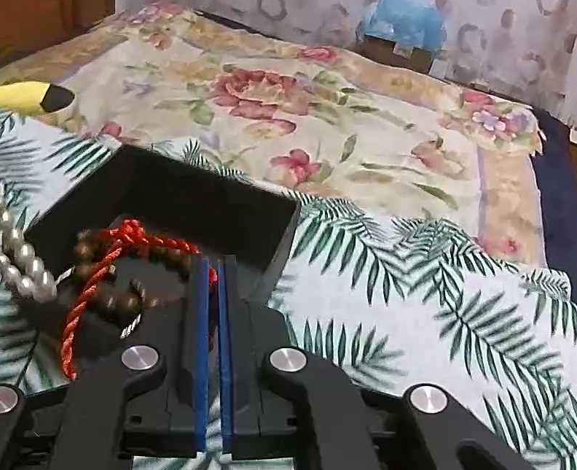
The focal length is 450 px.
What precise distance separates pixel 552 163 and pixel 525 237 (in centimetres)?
38.7

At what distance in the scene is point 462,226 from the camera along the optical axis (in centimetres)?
82.6

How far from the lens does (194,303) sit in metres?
0.100

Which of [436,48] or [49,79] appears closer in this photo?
[49,79]

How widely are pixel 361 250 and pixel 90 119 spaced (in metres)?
0.760

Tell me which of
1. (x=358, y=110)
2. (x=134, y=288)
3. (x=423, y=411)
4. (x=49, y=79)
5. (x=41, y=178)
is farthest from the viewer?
(x=358, y=110)

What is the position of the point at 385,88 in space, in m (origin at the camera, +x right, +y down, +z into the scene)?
(0.284, -0.400, 1.203)

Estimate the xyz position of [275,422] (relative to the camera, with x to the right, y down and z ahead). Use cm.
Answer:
(-0.1, 3.3, 7.4)

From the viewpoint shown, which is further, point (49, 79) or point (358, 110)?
point (358, 110)

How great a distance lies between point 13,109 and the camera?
664 millimetres

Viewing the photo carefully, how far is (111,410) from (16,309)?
0.732 feet

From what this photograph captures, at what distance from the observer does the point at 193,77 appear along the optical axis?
1.116 m

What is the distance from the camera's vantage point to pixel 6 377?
8.30 inches

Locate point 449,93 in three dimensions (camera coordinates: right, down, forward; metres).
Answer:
(0.494, -0.401, 1.241)

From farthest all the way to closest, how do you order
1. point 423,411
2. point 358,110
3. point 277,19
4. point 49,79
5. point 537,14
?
point 277,19 > point 537,14 > point 358,110 > point 49,79 > point 423,411

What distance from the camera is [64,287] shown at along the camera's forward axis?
25.1 cm

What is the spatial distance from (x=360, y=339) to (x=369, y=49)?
1696mm

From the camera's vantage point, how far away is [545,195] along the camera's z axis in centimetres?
96.0

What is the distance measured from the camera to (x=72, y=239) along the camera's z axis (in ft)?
0.855

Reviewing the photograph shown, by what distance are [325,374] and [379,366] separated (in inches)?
7.87

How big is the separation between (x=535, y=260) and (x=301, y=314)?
694mm

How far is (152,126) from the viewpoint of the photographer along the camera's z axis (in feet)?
2.955
